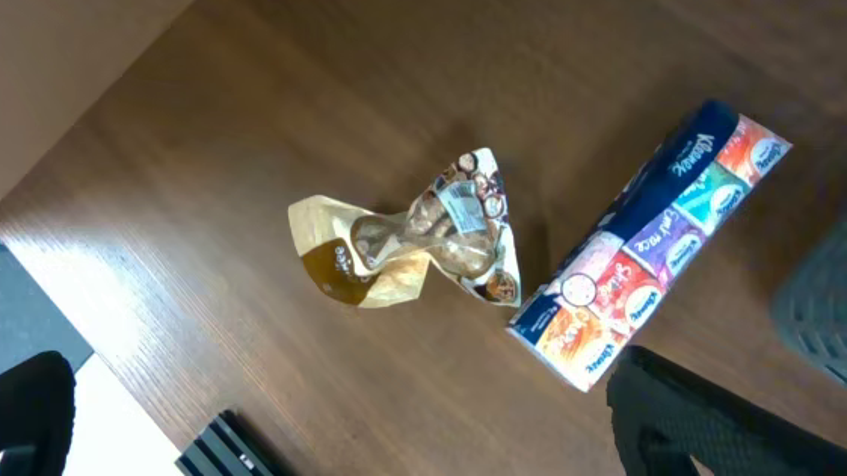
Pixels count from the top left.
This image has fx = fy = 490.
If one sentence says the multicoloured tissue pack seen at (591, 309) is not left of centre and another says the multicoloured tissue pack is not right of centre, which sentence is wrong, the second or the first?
The second.

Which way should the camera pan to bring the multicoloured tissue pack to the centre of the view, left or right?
Right.

